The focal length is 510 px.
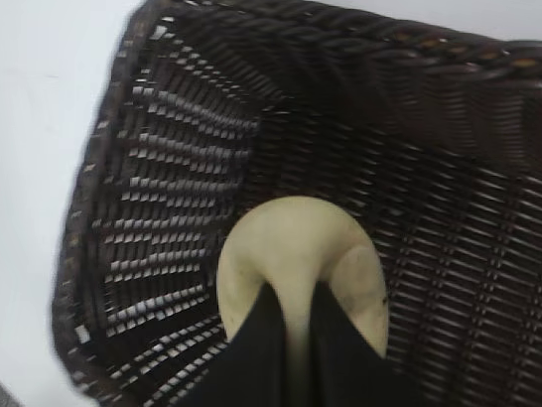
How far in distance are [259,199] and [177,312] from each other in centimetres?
8.3

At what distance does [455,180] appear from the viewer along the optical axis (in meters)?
0.263

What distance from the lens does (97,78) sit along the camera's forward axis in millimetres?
401

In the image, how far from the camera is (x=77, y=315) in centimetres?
26.1

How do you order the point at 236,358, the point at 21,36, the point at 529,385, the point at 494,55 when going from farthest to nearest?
the point at 21,36, the point at 529,385, the point at 494,55, the point at 236,358

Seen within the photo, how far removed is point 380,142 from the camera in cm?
28.2

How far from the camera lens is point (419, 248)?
0.270 metres

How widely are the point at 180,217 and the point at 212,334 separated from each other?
71mm

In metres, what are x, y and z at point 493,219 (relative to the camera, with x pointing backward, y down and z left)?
(-0.254, 0.008, -0.112)

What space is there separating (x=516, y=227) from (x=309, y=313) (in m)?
0.187

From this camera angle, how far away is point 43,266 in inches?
17.20

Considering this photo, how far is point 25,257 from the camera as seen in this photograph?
17.67 inches

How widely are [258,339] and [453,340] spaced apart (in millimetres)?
199

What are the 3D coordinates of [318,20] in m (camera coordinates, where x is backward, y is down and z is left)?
(-0.204, -0.074, -0.019)

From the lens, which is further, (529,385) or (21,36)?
(21,36)

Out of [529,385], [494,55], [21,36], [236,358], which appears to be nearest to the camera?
[236,358]

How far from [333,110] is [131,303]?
0.156 metres

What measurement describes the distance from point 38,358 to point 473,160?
38.2 cm

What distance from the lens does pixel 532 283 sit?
0.245 meters

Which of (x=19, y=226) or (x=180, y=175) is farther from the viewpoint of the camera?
(x=19, y=226)

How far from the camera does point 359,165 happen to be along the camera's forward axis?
0.943ft

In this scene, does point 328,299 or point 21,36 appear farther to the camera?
point 21,36

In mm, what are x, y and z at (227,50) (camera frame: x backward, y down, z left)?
(-257, -78, 22)
